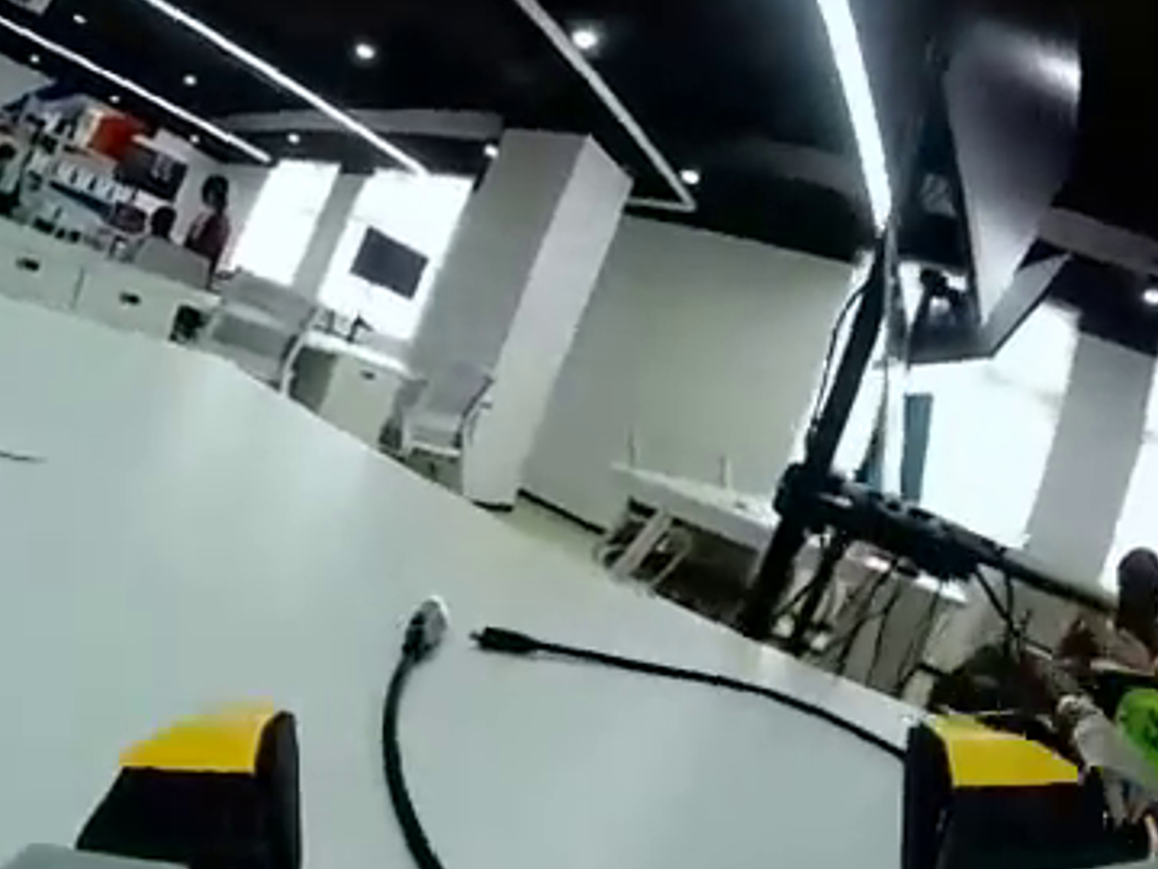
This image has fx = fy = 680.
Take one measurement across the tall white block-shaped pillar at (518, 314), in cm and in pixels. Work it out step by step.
Physical size ≈ 103.5 cm
Opposite edges: (435, 283), (573, 335)
Size in pixels = √((573 − 435)² + (335 − 283)²) = 147 px
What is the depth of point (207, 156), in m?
5.676
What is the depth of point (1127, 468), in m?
3.545
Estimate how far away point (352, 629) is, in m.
0.286
